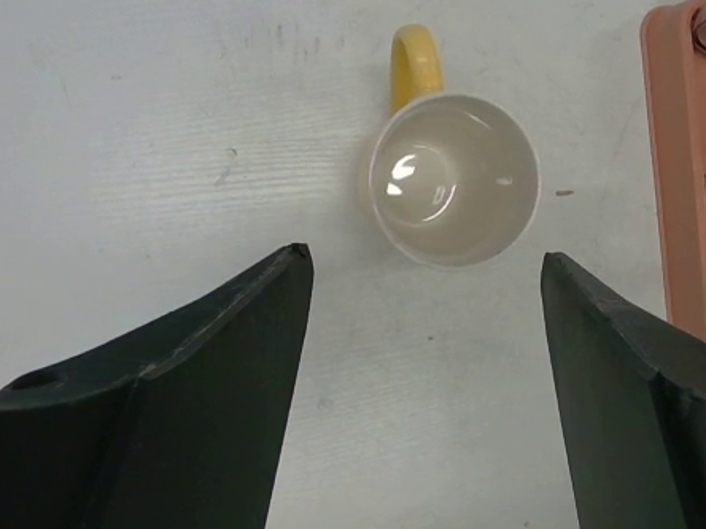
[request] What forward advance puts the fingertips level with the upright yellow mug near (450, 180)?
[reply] 6.5 in
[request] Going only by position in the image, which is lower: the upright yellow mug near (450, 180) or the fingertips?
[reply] the fingertips
